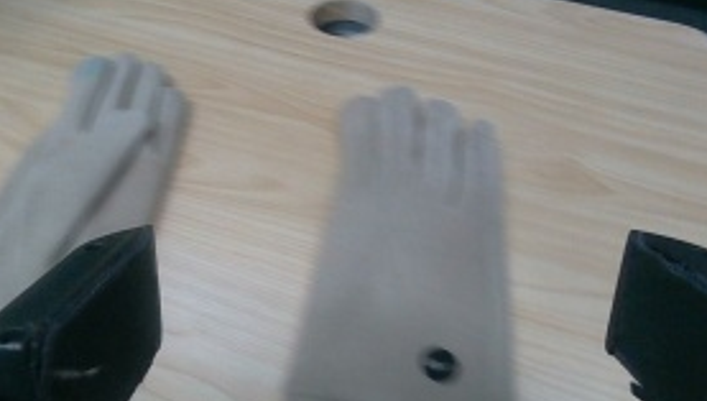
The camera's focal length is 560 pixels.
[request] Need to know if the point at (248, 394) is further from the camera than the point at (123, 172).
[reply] nope
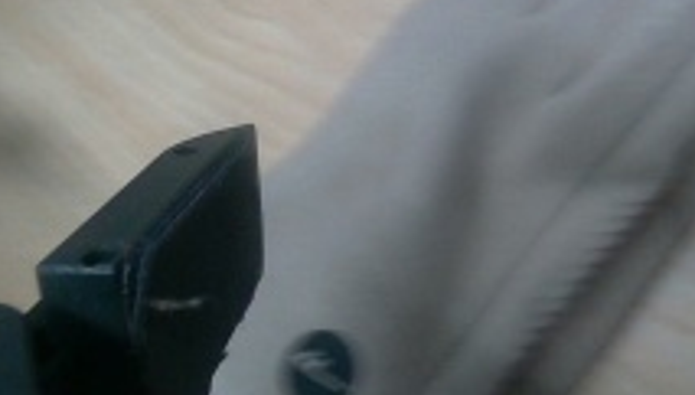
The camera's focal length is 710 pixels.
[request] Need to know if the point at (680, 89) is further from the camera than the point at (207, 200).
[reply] yep
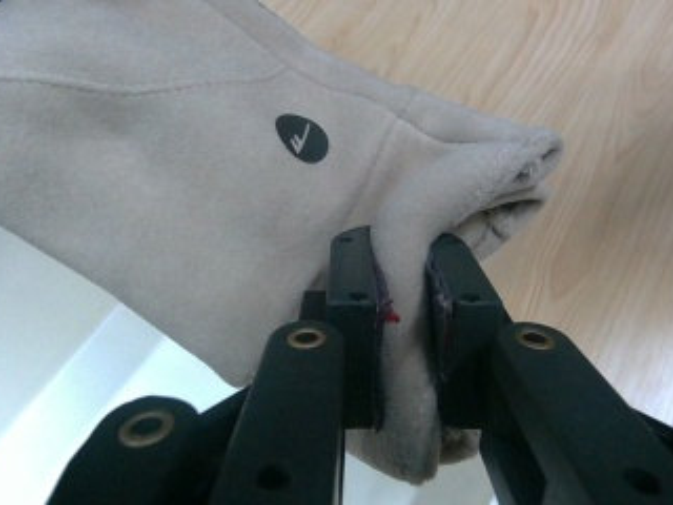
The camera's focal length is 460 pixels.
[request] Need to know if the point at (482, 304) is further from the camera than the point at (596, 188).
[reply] nope
